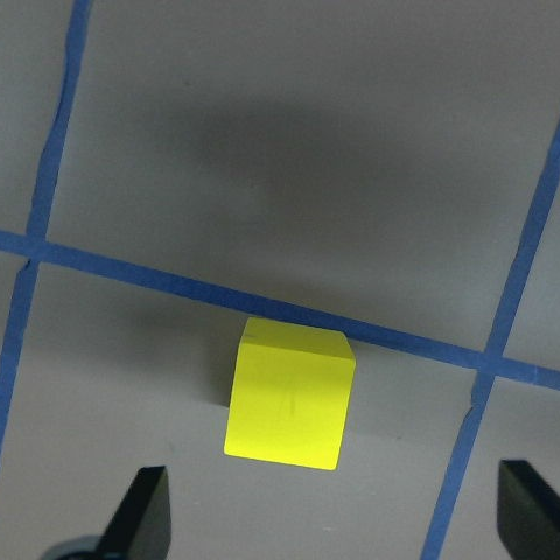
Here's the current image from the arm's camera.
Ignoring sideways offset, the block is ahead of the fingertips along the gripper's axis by 5 centimetres.
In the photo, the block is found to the left of the gripper.
